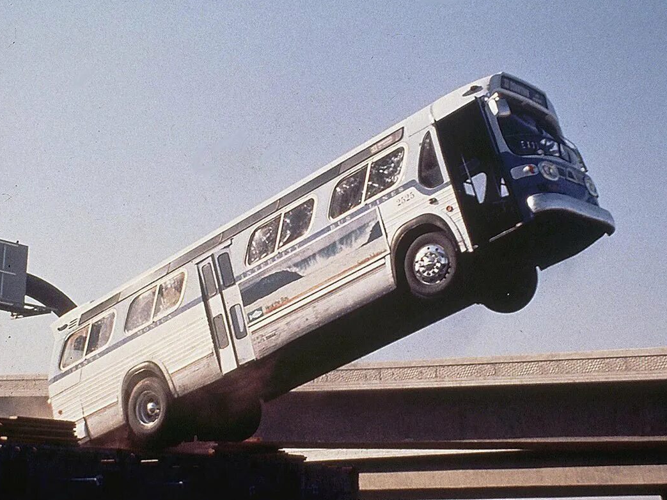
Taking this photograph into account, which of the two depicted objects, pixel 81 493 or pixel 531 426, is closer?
pixel 81 493

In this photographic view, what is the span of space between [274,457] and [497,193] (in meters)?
5.67

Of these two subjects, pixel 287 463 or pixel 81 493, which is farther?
pixel 287 463

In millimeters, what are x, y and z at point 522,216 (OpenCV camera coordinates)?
(2276, -404, 9417)

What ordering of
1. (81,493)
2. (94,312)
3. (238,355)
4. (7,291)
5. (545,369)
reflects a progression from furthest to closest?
(7,291), (545,369), (94,312), (238,355), (81,493)

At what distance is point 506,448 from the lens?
24299 mm

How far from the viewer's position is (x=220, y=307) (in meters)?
12.0

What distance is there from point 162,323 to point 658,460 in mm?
20691

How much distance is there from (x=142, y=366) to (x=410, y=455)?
19593 mm

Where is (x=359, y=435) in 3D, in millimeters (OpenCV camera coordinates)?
(792, 5608, 23656)

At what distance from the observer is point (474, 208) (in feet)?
32.2

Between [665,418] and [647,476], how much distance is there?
6329 mm

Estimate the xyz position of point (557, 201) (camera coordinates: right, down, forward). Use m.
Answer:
(2.72, -0.59, 9.50)

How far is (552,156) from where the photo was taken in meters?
10.1

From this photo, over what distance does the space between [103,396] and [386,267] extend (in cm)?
621

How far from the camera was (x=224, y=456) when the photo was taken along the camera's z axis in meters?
11.5

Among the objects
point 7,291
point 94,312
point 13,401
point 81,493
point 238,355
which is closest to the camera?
point 81,493

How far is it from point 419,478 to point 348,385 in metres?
9.06

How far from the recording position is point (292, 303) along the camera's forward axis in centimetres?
1098

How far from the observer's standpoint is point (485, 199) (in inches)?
387

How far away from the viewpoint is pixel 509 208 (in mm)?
9582

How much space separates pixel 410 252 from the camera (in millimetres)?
10080

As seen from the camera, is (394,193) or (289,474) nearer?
(394,193)
